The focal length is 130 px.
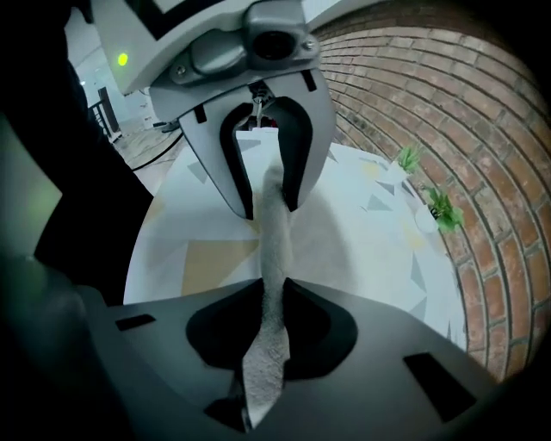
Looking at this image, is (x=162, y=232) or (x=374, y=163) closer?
(x=162, y=232)

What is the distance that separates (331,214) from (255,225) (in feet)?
0.36

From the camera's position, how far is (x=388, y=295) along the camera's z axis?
12.1 cm

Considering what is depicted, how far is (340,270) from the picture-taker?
13.5cm

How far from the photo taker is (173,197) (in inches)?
6.02

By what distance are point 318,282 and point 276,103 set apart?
157 mm

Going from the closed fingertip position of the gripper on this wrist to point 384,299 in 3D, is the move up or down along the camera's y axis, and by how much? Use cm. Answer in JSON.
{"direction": "down", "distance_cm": 4.7}

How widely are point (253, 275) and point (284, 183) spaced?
0.305ft

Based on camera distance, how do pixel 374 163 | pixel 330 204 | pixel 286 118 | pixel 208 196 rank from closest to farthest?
1. pixel 286 118
2. pixel 208 196
3. pixel 330 204
4. pixel 374 163

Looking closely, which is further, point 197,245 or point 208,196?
point 208,196

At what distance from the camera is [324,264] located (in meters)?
0.14

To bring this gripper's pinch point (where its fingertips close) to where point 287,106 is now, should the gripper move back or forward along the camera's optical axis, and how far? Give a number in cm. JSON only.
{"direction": "back", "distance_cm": 3.9}

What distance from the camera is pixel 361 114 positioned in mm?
429

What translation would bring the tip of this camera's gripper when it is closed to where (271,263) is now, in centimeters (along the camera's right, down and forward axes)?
(0.3, -1.3, 0.5)

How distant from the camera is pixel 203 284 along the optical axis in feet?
0.35

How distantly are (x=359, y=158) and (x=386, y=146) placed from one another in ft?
0.66

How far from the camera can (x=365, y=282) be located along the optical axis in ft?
0.42

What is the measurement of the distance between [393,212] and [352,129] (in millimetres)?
527

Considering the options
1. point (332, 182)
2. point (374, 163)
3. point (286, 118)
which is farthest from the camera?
point (374, 163)

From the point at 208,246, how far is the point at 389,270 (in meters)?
0.23

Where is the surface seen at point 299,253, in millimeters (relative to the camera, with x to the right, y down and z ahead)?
(25, 39, 140)

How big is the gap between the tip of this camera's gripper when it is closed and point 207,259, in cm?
6.5

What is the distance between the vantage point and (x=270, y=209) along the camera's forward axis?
0.13 meters

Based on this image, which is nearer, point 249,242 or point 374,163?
point 249,242

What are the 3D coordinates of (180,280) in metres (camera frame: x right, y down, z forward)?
(-0.094, 0.061, 0.104)

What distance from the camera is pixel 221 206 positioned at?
15.8cm

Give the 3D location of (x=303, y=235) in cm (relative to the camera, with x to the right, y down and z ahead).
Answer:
(3.2, 2.0, 15.3)
